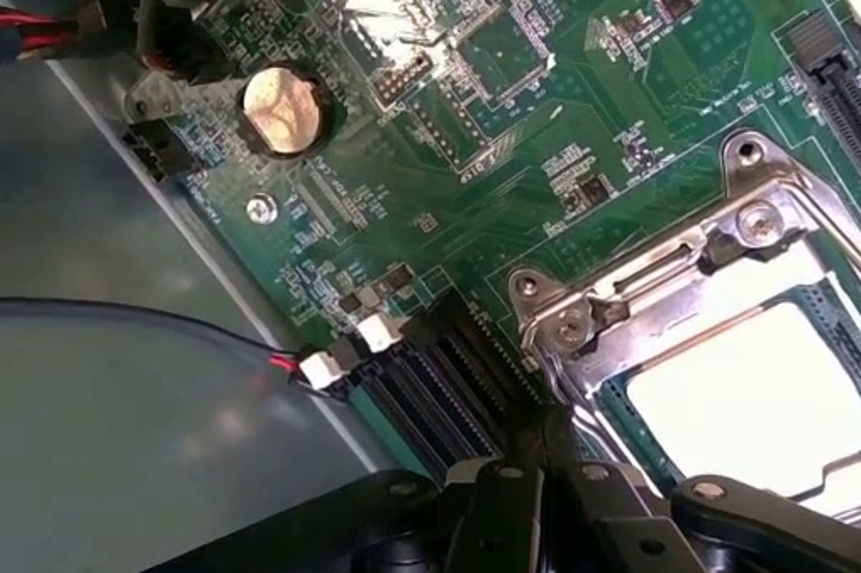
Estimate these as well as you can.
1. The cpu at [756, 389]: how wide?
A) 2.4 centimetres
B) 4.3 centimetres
B
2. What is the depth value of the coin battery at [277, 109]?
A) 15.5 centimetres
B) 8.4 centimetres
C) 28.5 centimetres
A
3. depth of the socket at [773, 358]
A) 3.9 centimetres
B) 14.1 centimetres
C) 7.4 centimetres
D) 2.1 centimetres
B
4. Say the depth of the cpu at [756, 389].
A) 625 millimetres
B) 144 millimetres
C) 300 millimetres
B
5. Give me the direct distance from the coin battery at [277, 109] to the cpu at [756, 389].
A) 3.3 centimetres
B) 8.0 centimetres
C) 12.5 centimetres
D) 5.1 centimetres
C
